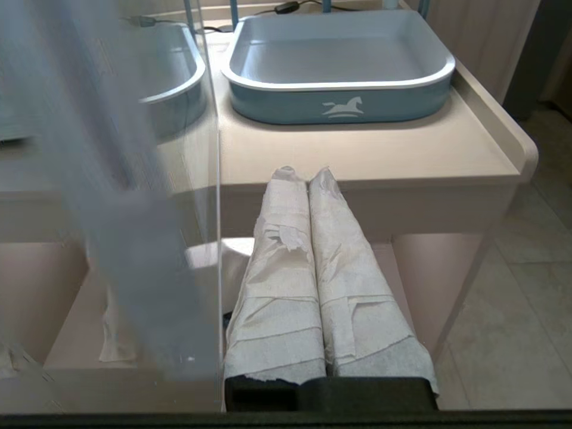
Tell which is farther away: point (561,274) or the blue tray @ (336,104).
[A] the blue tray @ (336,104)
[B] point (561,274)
[B]
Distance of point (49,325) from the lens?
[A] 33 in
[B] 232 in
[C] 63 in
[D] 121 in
[A]
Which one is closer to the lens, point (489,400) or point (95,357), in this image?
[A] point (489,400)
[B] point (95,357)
[B]
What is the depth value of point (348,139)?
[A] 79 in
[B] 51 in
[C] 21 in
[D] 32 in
[C]
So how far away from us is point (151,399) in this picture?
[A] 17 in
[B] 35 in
[B]
